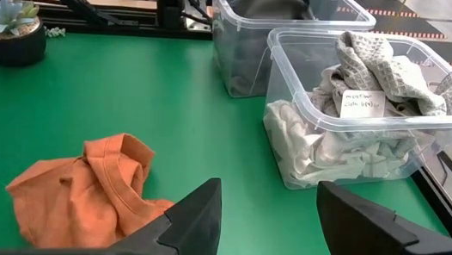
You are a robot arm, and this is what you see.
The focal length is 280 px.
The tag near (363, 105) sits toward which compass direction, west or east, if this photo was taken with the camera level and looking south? west
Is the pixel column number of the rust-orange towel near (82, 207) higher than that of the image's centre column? no
